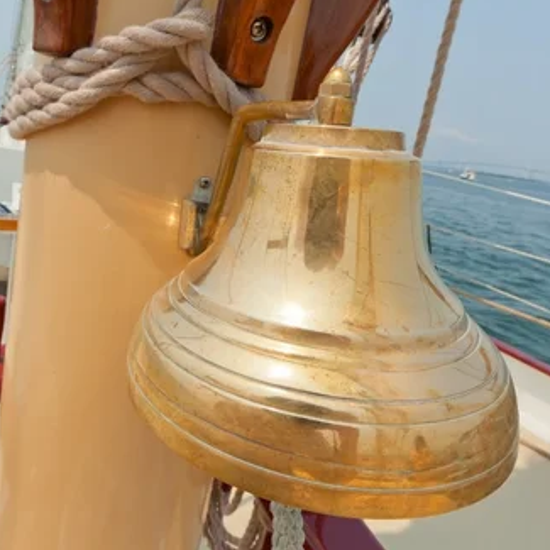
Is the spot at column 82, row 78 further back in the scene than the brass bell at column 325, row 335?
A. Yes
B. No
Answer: A
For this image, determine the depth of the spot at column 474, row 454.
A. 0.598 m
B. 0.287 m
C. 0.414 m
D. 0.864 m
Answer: C
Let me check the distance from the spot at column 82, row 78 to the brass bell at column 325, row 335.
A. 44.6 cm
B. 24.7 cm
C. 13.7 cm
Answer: B
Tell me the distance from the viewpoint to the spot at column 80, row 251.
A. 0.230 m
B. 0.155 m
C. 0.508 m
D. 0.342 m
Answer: C
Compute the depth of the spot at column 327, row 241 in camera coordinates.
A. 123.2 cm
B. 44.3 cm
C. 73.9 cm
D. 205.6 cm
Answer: B
